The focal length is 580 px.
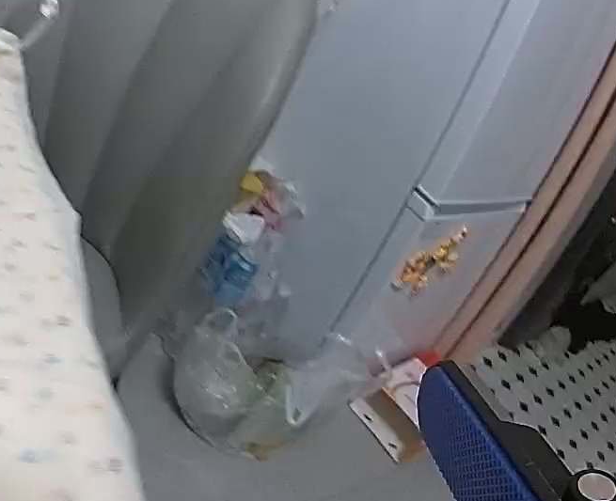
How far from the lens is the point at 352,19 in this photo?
109.8 cm

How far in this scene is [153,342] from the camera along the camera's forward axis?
49.77 inches

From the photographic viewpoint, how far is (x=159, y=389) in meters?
1.169

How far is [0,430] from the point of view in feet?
0.688

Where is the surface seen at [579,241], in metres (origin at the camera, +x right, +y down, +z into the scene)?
(0.860, -0.015, 1.675)

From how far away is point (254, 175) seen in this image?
4.219ft

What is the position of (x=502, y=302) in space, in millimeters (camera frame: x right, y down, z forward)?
(501, 135, 1420)

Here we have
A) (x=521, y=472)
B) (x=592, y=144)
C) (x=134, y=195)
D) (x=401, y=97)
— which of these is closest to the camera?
(x=521, y=472)

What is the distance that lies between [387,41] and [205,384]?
2.400ft

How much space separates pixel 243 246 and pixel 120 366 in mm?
462

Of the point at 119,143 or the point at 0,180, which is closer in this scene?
the point at 0,180

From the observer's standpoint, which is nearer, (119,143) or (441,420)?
(441,420)

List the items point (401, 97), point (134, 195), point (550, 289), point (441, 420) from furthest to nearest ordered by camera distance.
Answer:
point (550, 289), point (401, 97), point (134, 195), point (441, 420)

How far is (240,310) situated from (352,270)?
0.238 metres

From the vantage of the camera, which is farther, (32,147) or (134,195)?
(134,195)

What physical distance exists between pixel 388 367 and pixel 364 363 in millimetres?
345

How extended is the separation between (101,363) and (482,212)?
1022 millimetres

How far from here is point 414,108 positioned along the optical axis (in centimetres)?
102.7

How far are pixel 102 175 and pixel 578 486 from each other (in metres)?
0.766

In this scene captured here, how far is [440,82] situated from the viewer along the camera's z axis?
97.7 cm

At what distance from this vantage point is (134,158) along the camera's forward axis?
72.2cm

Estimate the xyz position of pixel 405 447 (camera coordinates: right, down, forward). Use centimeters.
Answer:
(24.1, 45.6, 128.6)

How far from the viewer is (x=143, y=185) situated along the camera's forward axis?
0.715 metres
